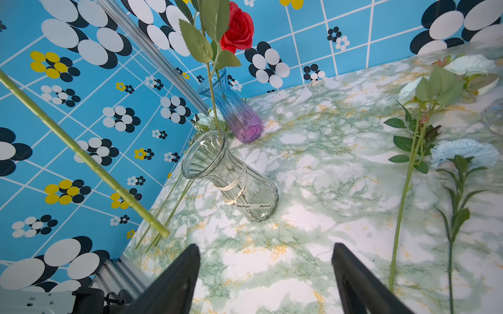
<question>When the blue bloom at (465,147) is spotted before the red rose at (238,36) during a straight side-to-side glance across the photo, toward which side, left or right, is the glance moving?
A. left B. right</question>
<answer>A</answer>
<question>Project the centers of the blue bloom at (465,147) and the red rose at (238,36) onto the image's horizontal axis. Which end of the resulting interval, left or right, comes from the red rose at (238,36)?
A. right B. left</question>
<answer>B</answer>
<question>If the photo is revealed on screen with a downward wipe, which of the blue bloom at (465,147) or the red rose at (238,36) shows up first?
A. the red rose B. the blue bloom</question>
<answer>A</answer>
